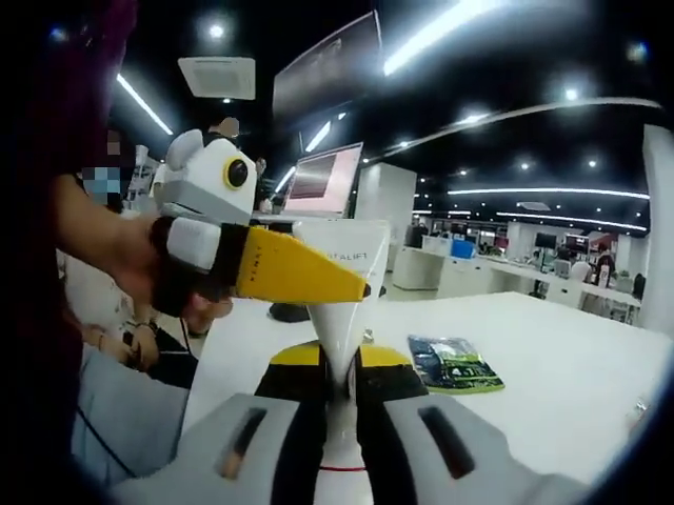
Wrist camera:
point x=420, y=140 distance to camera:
3.51m
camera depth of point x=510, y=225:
4.56m
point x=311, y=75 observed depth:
0.62m
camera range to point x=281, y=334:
0.30m
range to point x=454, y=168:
4.45m
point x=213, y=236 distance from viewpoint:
0.09m
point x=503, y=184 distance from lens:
4.02m
